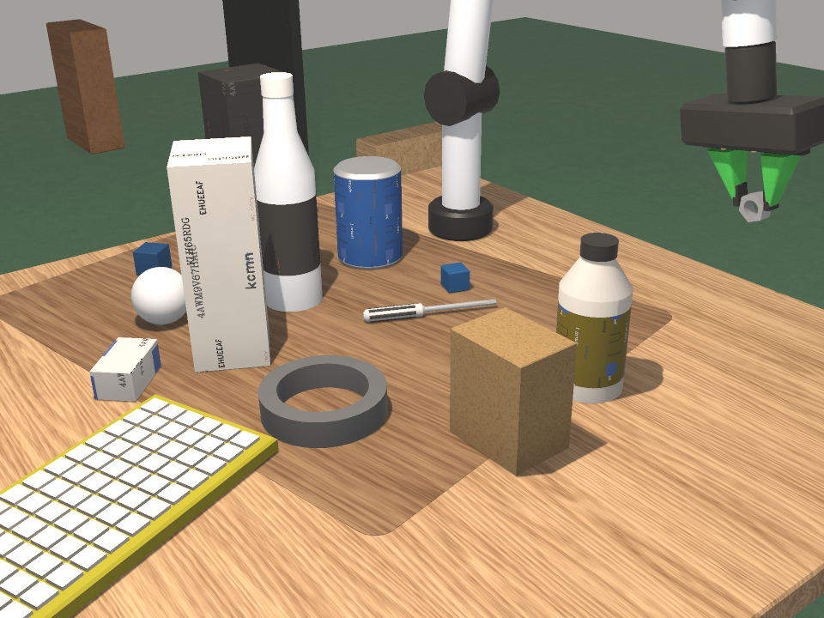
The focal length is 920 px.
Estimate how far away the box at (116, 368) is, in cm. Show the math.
True size ~ 5.7 cm
Opposite edges: (93, 368), (156, 370)
Apparent size = sqrt((156 - 93)**2 + (370 - 368)**2) = 63 px
Distance = focal length * true size / apparent size = 920 * 5.7 / 63 = 83.2 cm
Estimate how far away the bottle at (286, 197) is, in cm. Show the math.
True size ~ 23.5 cm
Opposite edges: (275, 72), (297, 310)
Apparent size = sqrt((297 - 275)**2 + (310 - 72)**2) = 239 px
Distance = focal length * true size / apparent size = 920 * 23.5 / 239 = 90.5 cm
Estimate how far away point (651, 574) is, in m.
0.591
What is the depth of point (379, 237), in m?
1.006
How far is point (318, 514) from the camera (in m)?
0.648
